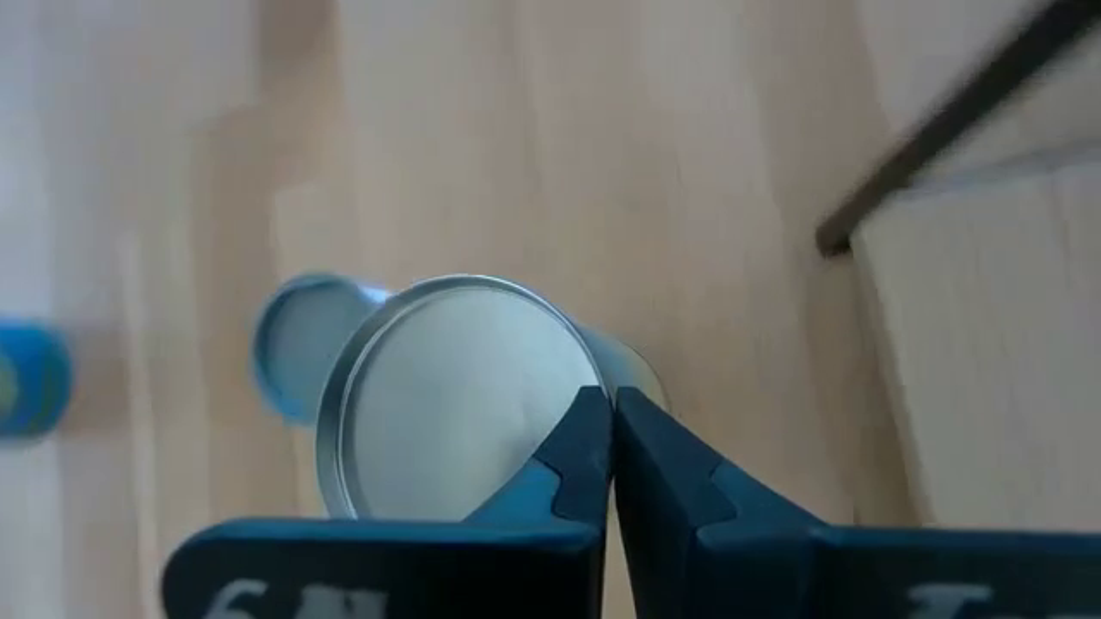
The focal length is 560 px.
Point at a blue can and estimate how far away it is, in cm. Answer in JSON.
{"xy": [36, 363], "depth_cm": 28.1}
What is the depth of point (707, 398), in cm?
22.6
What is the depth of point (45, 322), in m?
0.304
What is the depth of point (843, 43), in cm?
22.7
